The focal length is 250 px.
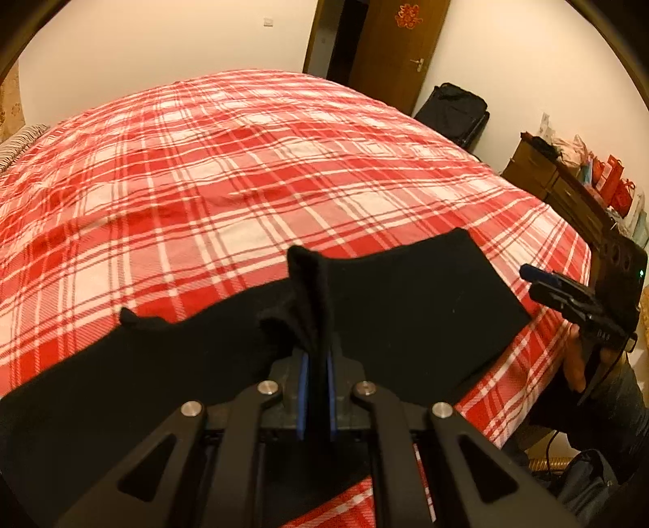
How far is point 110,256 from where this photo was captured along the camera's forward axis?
0.183 metres

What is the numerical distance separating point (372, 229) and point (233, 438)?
0.828 ft

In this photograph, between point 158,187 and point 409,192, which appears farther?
point 409,192

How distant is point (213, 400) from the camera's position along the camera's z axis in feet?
0.368

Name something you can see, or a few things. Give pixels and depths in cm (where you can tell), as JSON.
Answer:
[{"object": "wooden dresser", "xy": [547, 178]}, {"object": "dark suitcase", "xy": [454, 113], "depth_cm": 158.8}]

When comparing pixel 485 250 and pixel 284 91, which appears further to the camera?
pixel 284 91

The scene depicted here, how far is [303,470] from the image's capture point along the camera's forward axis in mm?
101

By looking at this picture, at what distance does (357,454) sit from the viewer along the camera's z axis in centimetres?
11.4

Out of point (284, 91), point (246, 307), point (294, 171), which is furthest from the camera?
point (284, 91)

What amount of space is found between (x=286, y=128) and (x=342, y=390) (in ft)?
1.563

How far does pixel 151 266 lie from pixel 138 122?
0.531m

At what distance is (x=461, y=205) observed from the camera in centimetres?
34.7

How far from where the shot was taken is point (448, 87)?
1566 millimetres

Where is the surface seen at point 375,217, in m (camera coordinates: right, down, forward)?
(0.070, -0.070, 0.284)

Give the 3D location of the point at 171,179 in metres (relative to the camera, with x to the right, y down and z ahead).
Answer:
(-0.199, -0.133, 0.279)

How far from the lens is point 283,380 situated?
0.085 m

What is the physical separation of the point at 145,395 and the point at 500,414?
298 mm

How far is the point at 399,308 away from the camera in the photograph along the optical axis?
0.538ft
